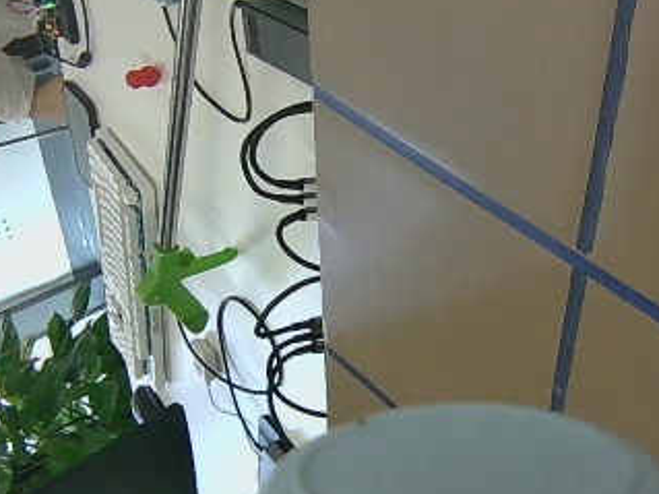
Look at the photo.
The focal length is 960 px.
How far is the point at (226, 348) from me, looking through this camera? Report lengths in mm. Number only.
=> 1186
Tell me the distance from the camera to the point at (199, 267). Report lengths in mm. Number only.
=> 1029
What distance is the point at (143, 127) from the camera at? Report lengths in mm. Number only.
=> 1117
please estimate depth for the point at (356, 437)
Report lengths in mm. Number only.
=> 140
